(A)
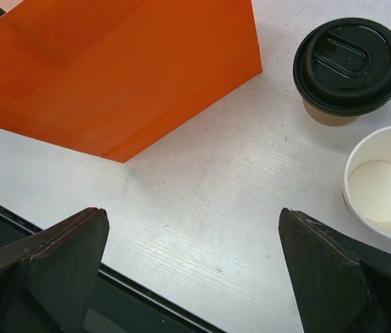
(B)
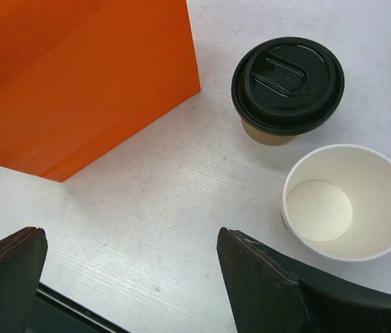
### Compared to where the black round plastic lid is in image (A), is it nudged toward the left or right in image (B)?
left

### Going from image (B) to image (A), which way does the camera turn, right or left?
left

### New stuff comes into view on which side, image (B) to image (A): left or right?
left

